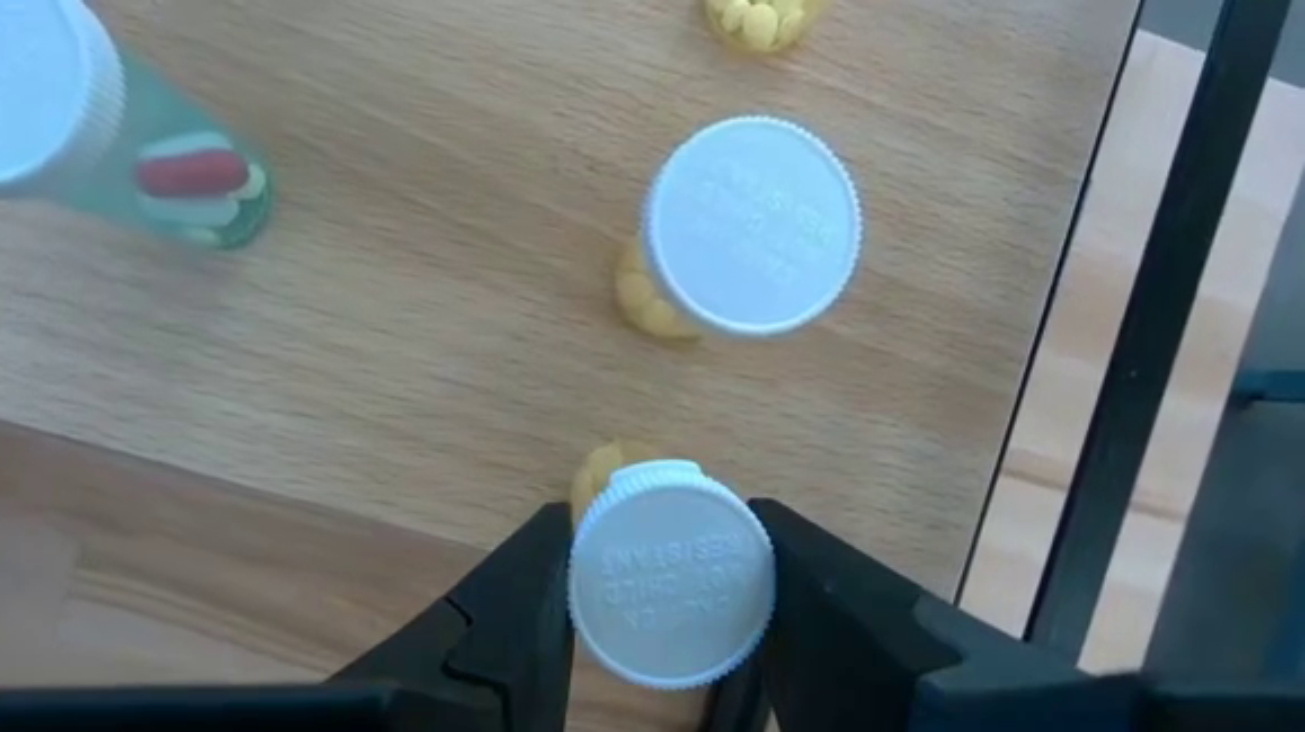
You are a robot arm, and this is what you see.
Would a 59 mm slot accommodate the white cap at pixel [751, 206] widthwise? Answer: yes
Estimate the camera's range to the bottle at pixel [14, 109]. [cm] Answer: 7.9 cm
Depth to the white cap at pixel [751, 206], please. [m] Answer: 0.087 m
